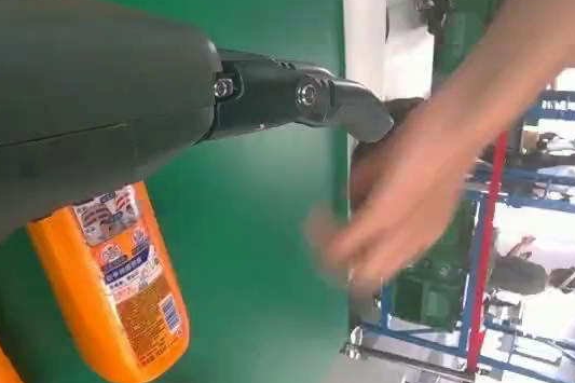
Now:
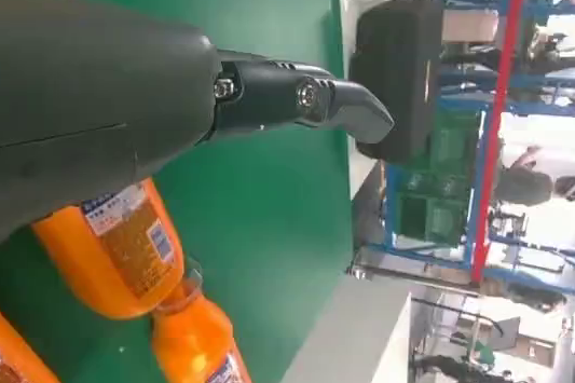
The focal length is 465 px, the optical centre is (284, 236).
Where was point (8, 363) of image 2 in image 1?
out of view
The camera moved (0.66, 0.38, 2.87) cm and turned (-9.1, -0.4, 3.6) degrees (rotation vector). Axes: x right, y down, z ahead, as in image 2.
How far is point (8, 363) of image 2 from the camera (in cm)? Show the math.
Same point in image 1: out of view, so can't triangulate
Depth by eye ≈ 27.3 cm
